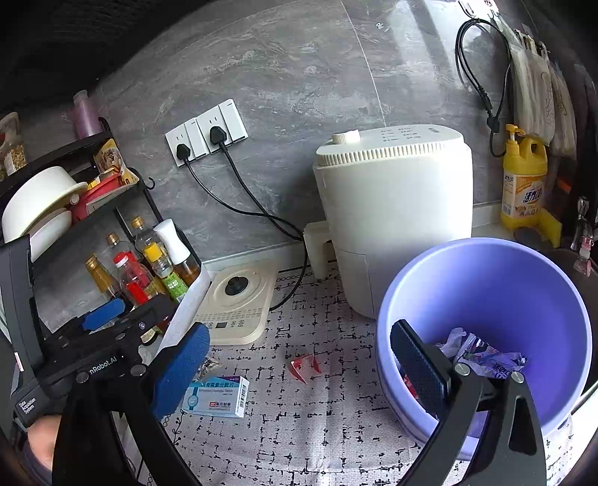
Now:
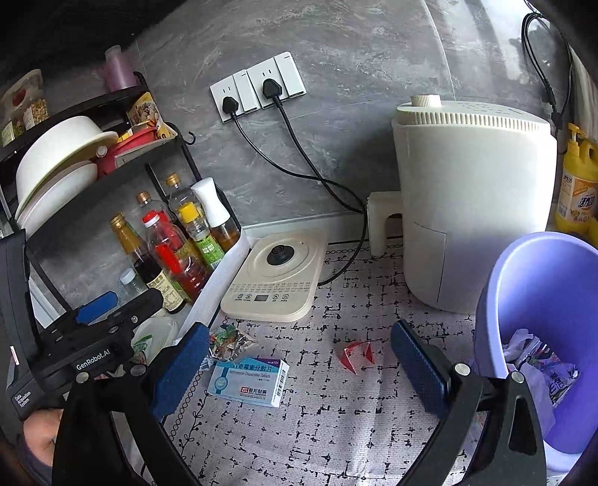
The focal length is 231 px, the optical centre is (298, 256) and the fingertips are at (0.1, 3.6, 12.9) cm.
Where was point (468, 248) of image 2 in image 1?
[388, 265]
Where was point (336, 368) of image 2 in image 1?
[289, 380]
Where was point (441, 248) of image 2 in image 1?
[364, 268]
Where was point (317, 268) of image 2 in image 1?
[268, 295]
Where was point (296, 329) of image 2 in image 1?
[253, 349]
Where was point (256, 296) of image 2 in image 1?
[217, 324]
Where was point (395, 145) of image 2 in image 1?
[317, 184]
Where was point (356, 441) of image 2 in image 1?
[312, 440]
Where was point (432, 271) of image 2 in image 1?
[362, 288]
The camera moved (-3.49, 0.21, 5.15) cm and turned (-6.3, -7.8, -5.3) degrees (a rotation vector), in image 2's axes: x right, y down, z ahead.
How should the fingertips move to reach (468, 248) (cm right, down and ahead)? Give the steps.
Same point in image 1: (388, 265)
Lens distortion: too large to triangulate
Depth by eye ~ 19.1 cm
Right of the camera ~ 17.6 cm
Down from the camera ~ -0.8 cm
From the fingertips = (right, down, depth) - fingertips = (17.6, -0.8, 19.1) - (0.1, 3.6, 12.9) = (17.5, -4.4, 6.2) cm
Is that point where the fingertips would close? no
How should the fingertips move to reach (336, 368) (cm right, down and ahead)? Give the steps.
Same point in image 1: (289, 380)
Lens distortion: too large to triangulate
Depth by eye ~ 26.8 cm
Right of the camera ~ 4.9 cm
Down from the camera ~ 14.4 cm
From the fingertips = (right, down, depth) - fingertips = (4.9, 14.4, 26.8) - (0.1, 3.6, 12.9) = (4.8, 10.8, 13.9) cm
Is that point where the fingertips would close? no
